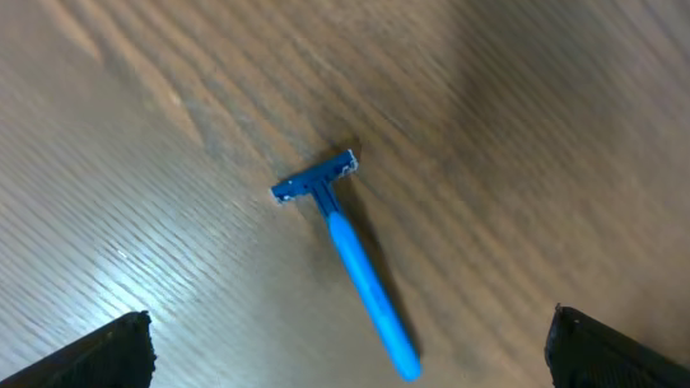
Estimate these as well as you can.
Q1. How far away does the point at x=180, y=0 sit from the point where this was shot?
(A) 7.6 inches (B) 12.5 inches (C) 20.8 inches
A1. (A)

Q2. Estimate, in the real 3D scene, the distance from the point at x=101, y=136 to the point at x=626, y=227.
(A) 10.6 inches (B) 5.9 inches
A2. (A)

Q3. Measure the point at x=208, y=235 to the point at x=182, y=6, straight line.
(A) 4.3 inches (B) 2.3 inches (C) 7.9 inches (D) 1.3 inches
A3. (A)

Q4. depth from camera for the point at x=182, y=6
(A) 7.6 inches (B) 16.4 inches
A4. (A)

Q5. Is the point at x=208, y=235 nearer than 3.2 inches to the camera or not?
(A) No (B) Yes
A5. (A)

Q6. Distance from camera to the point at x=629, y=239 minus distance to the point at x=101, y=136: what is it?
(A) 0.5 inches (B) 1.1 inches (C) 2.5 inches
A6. (B)

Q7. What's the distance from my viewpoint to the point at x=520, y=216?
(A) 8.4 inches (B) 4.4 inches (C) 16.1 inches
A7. (A)

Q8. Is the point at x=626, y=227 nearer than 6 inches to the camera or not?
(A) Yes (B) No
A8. (B)

